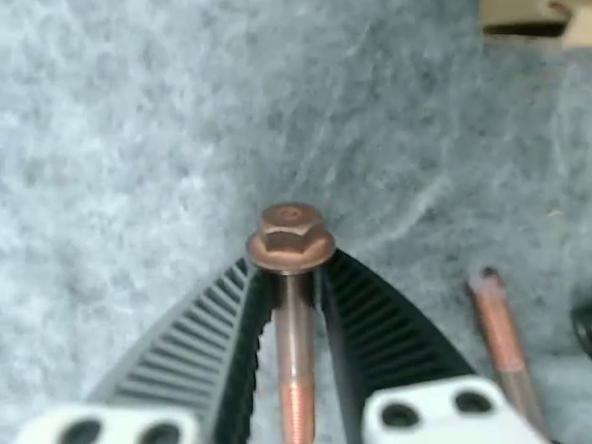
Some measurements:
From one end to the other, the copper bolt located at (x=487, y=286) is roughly 4.5 cm.
